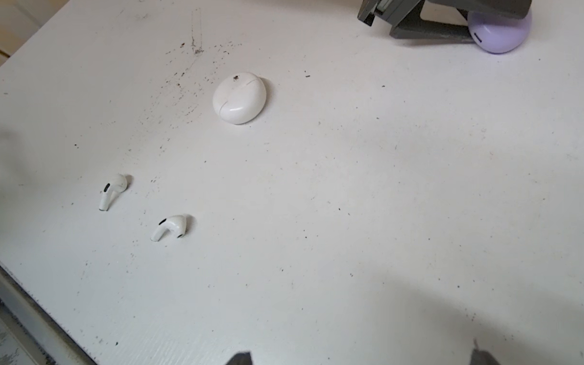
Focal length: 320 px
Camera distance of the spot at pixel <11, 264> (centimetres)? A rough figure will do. That's 35 centimetres.
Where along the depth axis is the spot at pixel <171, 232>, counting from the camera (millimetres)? Depth: 289 millimetres.
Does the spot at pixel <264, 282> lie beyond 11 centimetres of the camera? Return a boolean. True
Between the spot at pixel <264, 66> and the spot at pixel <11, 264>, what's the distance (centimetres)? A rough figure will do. Roughly 28 centimetres in a straight line.
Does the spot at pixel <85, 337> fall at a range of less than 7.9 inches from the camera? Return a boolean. False
